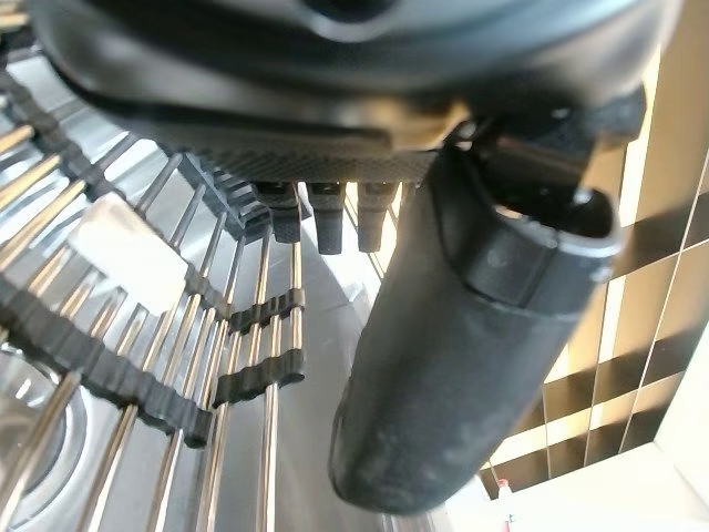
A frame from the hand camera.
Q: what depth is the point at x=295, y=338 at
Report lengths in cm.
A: 22.8
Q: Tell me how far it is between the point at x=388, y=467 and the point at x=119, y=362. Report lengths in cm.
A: 14.9
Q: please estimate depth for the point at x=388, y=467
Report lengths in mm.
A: 84
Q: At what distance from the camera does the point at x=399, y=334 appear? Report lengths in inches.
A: 2.7
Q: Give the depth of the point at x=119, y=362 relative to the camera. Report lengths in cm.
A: 16.5
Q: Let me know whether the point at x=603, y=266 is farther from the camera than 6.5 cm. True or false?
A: false
